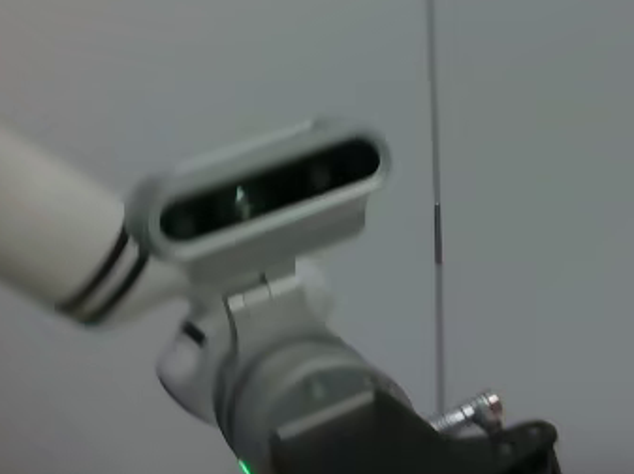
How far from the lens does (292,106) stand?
815mm

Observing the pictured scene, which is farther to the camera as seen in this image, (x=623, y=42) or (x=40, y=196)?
(x=623, y=42)

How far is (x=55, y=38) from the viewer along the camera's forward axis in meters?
0.808

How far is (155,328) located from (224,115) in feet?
0.514

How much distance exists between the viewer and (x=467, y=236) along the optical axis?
83.1 centimetres

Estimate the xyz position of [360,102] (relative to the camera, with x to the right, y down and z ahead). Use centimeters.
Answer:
(3.1, -9.6, 81.3)

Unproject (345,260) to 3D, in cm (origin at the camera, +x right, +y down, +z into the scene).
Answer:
(2.1, 1.7, 83.8)

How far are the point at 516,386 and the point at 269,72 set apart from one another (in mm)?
296

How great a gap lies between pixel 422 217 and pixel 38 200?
0.418 meters

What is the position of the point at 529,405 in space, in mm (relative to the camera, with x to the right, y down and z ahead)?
(159, 127, 852)

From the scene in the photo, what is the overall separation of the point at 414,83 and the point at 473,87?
0.042 meters

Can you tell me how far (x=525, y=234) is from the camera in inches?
32.61

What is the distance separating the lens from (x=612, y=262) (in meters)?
0.829

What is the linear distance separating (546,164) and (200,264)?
472 millimetres

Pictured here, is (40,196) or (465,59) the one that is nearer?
(40,196)

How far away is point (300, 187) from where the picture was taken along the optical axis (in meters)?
0.401

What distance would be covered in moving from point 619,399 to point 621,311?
6.8 cm

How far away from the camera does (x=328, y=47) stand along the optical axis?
2.645 ft

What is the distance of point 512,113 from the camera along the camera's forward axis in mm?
812

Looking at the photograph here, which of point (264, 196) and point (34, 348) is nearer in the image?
point (264, 196)

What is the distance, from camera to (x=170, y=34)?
0.807 meters
